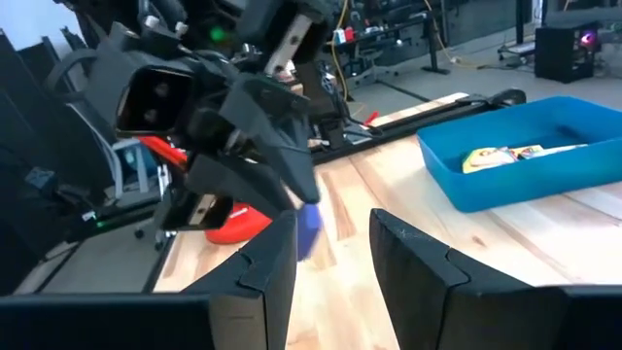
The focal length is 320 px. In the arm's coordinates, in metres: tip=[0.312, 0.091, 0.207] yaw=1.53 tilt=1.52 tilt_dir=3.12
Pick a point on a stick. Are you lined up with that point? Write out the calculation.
Stick: pixel (308, 230)
Going straight down, the gripper lands: below the image
Offset right in the image ≈ -0.017 m
Offset up in the image ≈ 0.032 m
Image right, in the arm's axes = (cos(yaw), sin(yaw)) = (cos(1.53), sin(1.53)) = (0.041, 0.999)
Image up, in the arm's axes = (-sin(yaw), cos(yaw)) = (-0.999, 0.041)
Move = offset right × image right + offset up × image up = -0.017 × (0.041, 0.999) + 0.032 × (-0.999, 0.041) = (-0.033, -0.016) m
New position = tip + move = (0.312, 0.091) + (-0.033, -0.016) = (0.279, 0.075) m
Length of the move = √((-0.033)² + (-0.016)²) = 0.037 m
Lined up (within 0.02 m)? 0.037 ≥ 0.02, so no
